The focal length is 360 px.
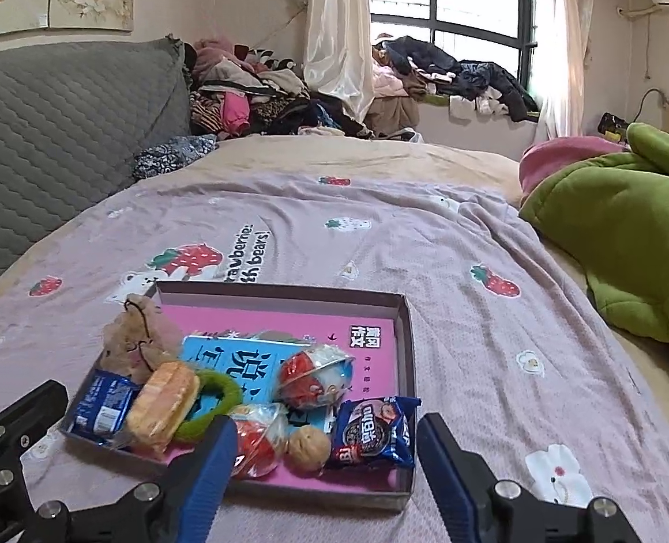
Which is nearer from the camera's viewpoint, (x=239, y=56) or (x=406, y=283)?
(x=406, y=283)

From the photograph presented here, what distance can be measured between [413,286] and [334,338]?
0.142 metres

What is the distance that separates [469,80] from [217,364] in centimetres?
275.8

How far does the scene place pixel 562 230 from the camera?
1.785ft

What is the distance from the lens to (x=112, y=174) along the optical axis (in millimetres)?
974

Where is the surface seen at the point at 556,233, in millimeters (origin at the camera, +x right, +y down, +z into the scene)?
(405, -85, 557)

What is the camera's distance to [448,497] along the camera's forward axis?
7.5 cm

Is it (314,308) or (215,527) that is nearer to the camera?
(215,527)

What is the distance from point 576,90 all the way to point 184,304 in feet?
9.068

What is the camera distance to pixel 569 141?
0.558m

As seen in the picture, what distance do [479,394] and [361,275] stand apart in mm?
223

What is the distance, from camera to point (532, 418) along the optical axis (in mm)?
267

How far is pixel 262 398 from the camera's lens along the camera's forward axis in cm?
29.0

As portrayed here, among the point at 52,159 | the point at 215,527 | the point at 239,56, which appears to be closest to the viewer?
the point at 215,527

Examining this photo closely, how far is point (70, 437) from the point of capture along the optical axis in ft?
0.701

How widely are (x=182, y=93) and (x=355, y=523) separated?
174.7 cm

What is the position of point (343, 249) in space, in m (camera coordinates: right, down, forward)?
(0.013, -0.032, 0.522)

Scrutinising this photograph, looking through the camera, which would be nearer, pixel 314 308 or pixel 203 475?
pixel 203 475

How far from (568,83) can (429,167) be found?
188.4 centimetres

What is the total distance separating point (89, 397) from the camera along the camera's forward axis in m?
0.244

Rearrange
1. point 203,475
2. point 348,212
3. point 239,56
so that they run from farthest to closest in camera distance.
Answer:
point 239,56, point 348,212, point 203,475

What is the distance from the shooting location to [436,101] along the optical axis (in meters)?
2.335

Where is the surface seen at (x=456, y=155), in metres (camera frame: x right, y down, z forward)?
(0.453, -0.450, 1.236)
